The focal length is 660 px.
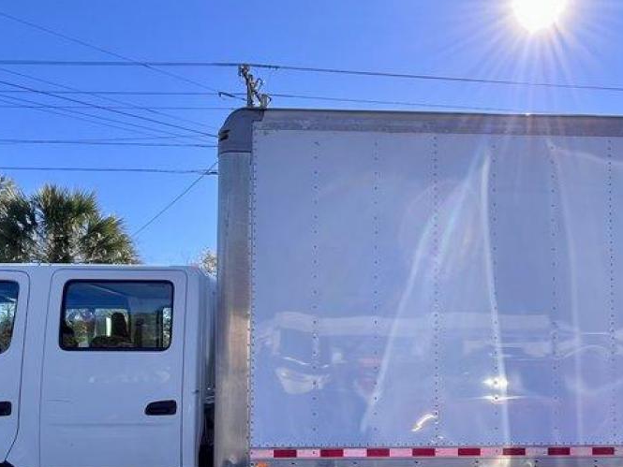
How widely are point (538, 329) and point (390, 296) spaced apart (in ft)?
3.72

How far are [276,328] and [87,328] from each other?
1.61 meters

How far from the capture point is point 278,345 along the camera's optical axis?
16.0ft

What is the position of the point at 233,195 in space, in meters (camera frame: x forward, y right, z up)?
(5.14, -0.55, 0.25)

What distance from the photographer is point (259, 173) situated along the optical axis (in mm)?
5171

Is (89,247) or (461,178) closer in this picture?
(461,178)

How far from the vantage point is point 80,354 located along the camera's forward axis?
5.37m

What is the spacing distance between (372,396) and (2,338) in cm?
297

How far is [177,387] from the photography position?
525 cm

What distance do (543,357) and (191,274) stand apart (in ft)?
9.37

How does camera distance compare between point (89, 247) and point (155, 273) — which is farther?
point (89, 247)

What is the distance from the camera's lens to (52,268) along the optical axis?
18.4 feet

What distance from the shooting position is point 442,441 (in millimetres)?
4676

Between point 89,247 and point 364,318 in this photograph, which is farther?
point 89,247

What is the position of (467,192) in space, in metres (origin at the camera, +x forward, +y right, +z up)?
(4.99, 1.19, 0.30)

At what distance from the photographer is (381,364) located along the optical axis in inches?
189

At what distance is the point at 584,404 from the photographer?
4.61 metres

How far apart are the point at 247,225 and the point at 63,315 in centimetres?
169

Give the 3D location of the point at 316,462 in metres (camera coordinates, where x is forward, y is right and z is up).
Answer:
(4.73, 0.03, -1.70)

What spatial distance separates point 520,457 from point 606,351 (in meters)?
1.03

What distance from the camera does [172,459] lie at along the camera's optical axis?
515 cm
